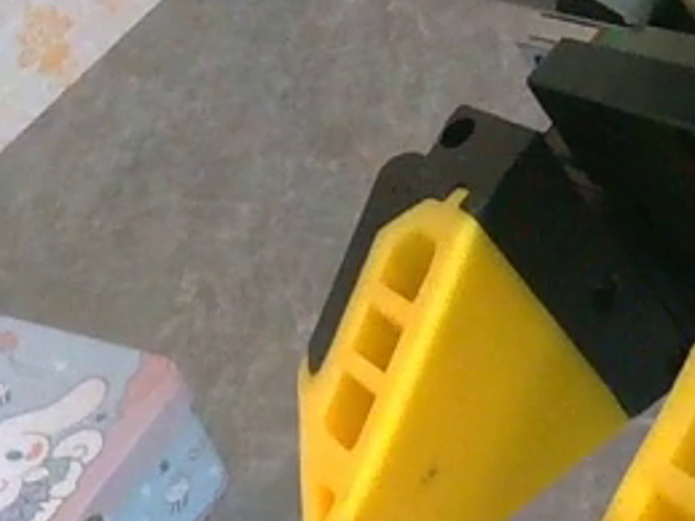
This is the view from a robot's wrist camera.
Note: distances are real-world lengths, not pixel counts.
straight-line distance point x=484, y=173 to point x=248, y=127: 0.589 m.
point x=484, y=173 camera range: 0.156 m.
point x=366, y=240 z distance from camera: 0.168 m.
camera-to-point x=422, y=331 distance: 0.153 m.
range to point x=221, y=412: 0.541 m.
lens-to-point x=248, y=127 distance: 0.734 m.
